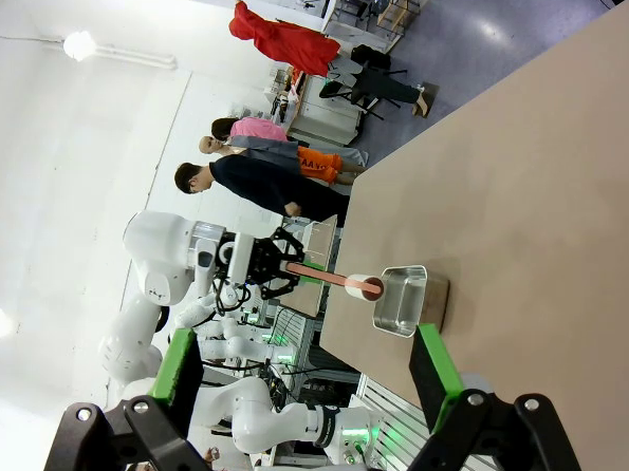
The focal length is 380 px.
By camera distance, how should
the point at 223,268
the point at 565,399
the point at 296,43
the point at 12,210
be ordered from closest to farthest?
the point at 565,399, the point at 223,268, the point at 296,43, the point at 12,210

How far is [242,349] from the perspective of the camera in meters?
2.052

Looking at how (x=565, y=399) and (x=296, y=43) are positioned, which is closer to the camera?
(x=565, y=399)

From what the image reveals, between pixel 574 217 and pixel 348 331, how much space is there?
2.359 ft

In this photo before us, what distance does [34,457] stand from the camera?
12.919ft

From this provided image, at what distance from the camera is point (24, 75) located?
14.214ft

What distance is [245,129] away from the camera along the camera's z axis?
333.8 cm

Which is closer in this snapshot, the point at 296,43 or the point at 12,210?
the point at 296,43

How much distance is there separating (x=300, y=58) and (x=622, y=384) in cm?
269.8

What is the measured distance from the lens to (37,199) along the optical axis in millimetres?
4402

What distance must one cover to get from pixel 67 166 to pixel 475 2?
207.09 inches

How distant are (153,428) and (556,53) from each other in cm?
65.4

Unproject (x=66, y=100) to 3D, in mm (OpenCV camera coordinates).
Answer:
(-3663, -1988, 4597)

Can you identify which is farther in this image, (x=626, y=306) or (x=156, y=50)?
(x=156, y=50)

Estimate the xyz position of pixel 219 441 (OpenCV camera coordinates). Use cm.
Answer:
(-108.9, 237.3, 388.6)

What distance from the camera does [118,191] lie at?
4.850m

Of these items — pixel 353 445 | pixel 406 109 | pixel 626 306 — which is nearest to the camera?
pixel 626 306

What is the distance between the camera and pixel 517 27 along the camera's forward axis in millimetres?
1767

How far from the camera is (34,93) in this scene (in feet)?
14.451

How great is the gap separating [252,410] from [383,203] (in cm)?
65.3

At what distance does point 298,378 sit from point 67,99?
17.103 feet

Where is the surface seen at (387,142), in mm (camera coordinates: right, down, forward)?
(663, -849, 3384)

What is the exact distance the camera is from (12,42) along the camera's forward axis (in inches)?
165.42
